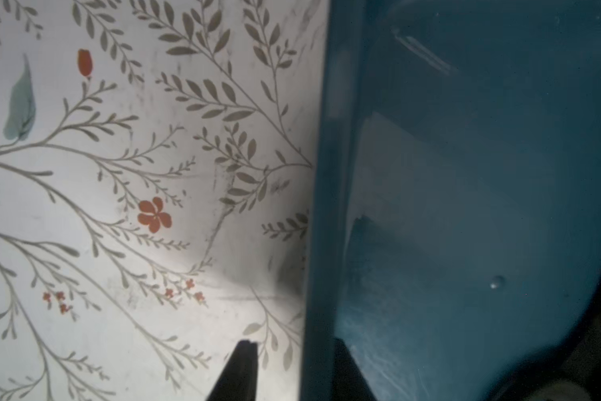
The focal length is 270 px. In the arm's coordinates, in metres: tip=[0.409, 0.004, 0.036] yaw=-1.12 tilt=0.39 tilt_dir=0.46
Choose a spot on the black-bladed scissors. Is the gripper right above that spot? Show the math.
Black-bladed scissors: at (582, 383)
Where the gripper would land: (286, 319)
Error right in the picture ~ 0.122 m
Error up in the picture ~ -0.023 m
Picture right, in the arm's axes = (cos(yaw), sin(yaw)) = (cos(-1.12), sin(-1.12)) = (0.436, -0.900)
Picture up, in the arm's axes = (-sin(yaw), cos(yaw)) = (0.900, 0.436)
Move = error right * picture right + error up * picture up = 0.122 * (0.436, -0.900) + (-0.023) * (0.900, 0.436) = (0.032, -0.120) m
Goal = tip + move = (0.409, 0.004) + (0.032, -0.120) = (0.441, -0.116) m
Length of the move = sqrt(0.032**2 + (-0.120)**2) = 0.124 m
Lined up (within 0.02 m)? 0.124 >= 0.02, so no
